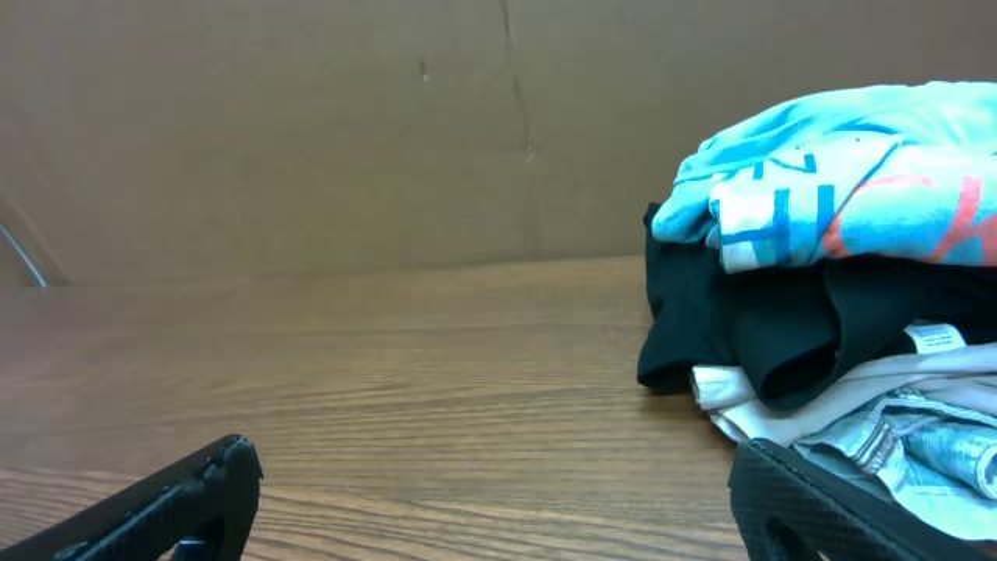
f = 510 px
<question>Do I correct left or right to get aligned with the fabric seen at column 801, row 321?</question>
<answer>Right.</answer>
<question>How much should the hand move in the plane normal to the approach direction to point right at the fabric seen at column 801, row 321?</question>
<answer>16.8 cm to the right, then 6.5 cm down.</answer>
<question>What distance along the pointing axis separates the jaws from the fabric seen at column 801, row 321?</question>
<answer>Around 17.1 cm.</answer>
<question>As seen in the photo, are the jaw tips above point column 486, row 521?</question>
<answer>Yes.</answer>
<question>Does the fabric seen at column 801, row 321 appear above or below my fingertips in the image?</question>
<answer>Above.</answer>
